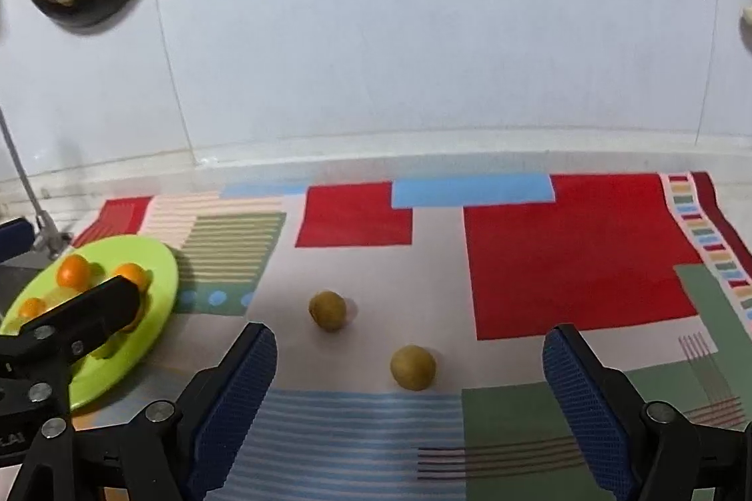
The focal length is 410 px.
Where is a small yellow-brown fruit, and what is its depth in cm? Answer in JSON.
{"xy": [412, 366], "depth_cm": 22.8}
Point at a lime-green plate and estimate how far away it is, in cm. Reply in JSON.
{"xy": [94, 375], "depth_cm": 22.1}
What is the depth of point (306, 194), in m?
0.409
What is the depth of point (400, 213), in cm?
38.4
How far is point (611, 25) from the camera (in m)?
0.339
